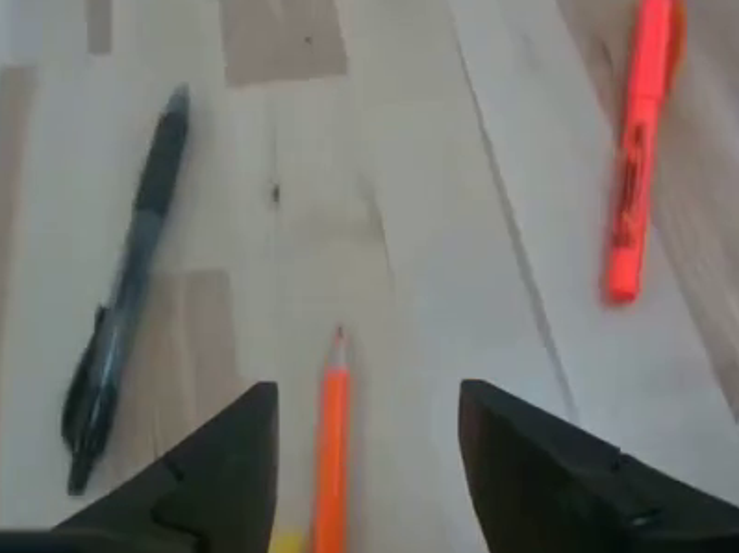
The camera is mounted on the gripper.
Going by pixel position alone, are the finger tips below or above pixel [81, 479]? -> Above.
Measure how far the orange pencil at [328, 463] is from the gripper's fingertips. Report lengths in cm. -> 6.5 centimetres.
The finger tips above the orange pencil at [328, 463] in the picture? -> Yes.
